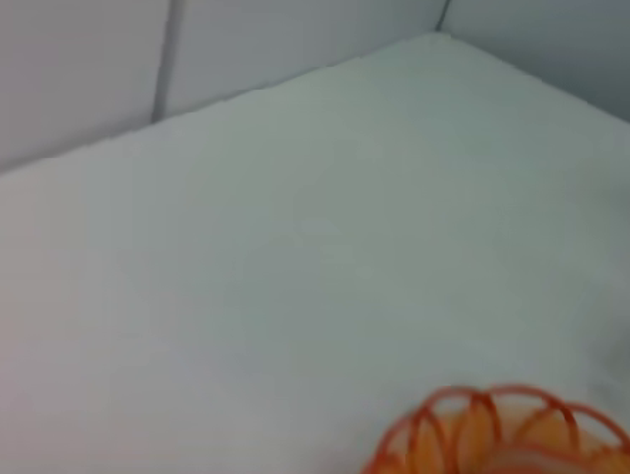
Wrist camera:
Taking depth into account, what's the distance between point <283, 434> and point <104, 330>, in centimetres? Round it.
Just about 9cm.
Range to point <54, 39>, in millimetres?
Approximately 454mm.
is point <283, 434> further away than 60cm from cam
no
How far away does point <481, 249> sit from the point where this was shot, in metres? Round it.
0.54m.
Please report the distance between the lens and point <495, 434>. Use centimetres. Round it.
About 36cm.
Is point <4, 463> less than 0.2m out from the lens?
no
